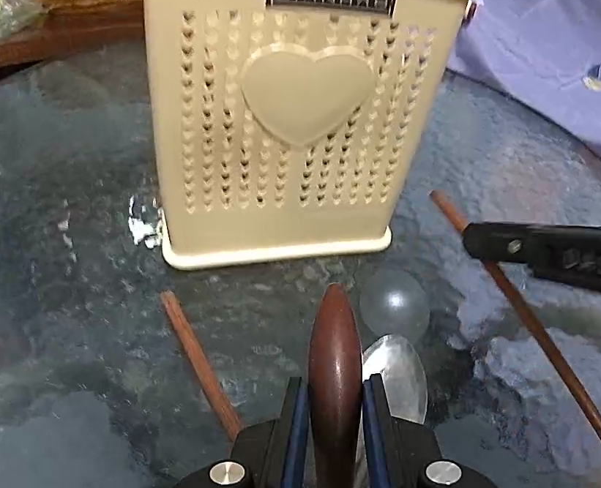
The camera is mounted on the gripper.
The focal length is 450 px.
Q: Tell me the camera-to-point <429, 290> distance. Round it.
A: Approx. 10 in.
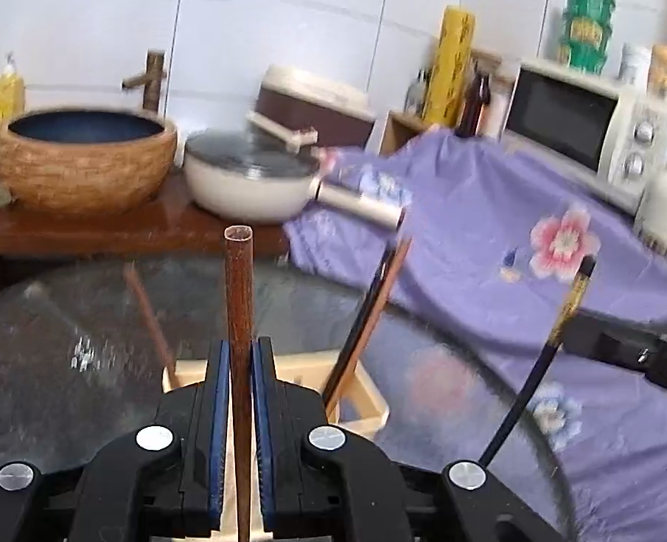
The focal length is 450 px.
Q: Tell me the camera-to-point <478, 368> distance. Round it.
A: Approx. 25 in.
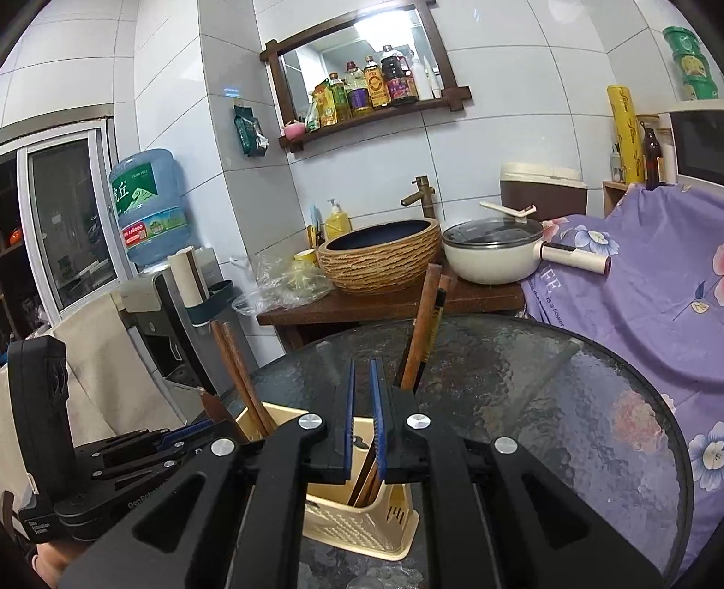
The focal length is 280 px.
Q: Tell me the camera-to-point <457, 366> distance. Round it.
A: Approx. 18 in.
